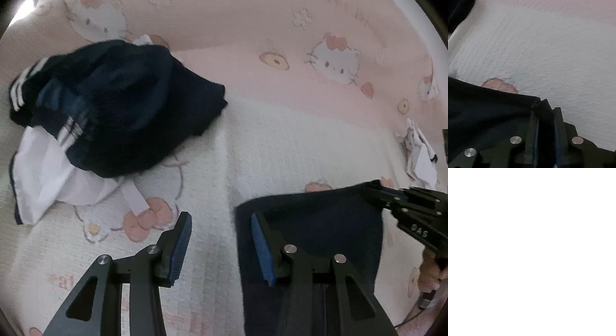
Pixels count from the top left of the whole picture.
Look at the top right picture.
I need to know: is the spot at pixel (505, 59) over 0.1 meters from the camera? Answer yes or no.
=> yes
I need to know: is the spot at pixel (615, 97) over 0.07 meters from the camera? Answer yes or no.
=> yes
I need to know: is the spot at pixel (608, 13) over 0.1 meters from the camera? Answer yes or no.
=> yes
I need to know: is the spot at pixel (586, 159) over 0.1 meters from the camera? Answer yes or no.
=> no
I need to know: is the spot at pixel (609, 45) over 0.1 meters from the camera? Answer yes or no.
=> yes
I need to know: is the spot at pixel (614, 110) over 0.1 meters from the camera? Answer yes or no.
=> yes
